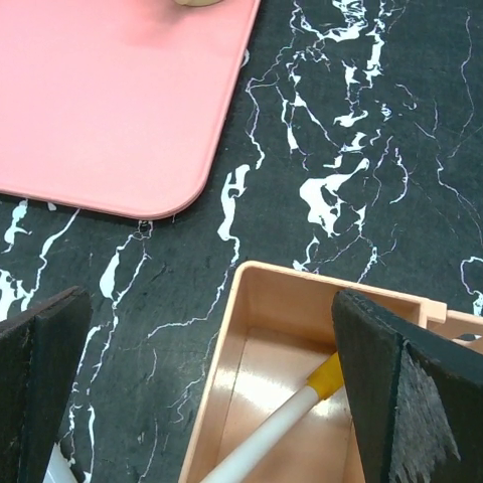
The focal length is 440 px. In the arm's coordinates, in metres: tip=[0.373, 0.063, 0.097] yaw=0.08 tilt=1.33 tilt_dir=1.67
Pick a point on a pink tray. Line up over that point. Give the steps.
Pink tray: at (59, 108)
Spot straight below the gripper: (225, 351)
Error right in the picture ≈ -0.110 m
Error up in the picture ≈ 0.164 m
Picture right, in the arm's axes = (cos(yaw), sin(yaw)) = (cos(0.08), sin(0.08)) = (0.997, 0.080)
Picture up, in the arm's axes = (-sin(yaw), cos(yaw)) = (-0.080, 0.997)
Move = error right × picture right + error up × picture up = -0.110 × (0.997, 0.080) + 0.164 × (-0.080, 0.997) = (-0.123, 0.155) m
Goal = tip + move = (0.373, 0.063) + (-0.123, 0.155) = (0.250, 0.218) m
Distance to move = √((-0.123)² + 0.155²) = 0.198 m
Lined up before the move (within 0.02 m)? 0.198 ≥ 0.02, so no
